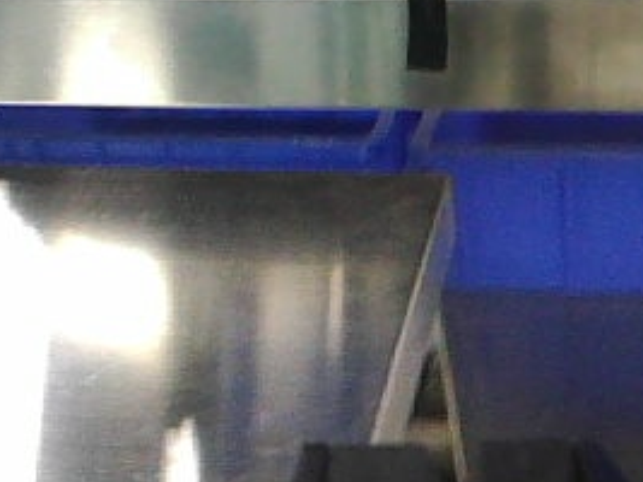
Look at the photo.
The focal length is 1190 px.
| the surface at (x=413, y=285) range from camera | 50.5 cm |
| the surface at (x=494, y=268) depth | 111.6 cm |
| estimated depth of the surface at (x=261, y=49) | 53.7 cm |
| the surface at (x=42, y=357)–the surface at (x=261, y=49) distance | 16.3 cm |
